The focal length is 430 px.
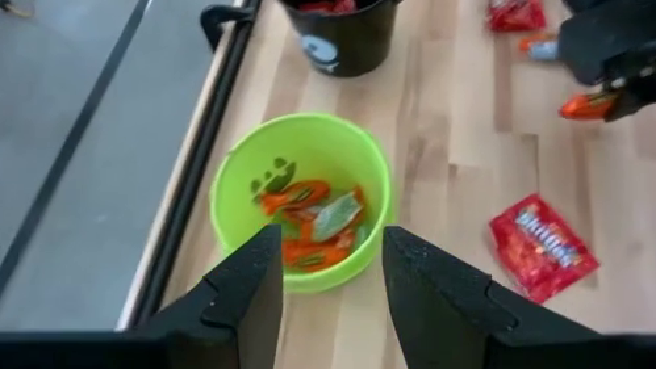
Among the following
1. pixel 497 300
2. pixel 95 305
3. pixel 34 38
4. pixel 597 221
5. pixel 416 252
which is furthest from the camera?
pixel 34 38

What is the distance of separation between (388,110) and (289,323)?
10.19 inches

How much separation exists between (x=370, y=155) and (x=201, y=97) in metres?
0.281

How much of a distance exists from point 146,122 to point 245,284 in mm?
1722

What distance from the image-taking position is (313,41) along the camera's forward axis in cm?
47.0

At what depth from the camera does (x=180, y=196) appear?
0.476 meters

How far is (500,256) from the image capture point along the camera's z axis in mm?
407

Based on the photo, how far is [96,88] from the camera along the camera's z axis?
1.749 m

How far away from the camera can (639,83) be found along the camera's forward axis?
35.9 centimetres

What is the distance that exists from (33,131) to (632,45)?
2023mm

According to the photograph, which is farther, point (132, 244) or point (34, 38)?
point (34, 38)

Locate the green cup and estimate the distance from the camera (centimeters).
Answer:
(305,197), 43.0 centimeters

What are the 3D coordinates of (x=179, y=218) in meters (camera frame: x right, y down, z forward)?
(-0.165, 0.038, 0.462)

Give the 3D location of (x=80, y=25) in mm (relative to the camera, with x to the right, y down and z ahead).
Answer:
(-1198, -770, 1939)

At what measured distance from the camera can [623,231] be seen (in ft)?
1.337

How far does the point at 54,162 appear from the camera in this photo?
63.50 inches

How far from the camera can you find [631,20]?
31.7cm

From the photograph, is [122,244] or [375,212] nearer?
[375,212]
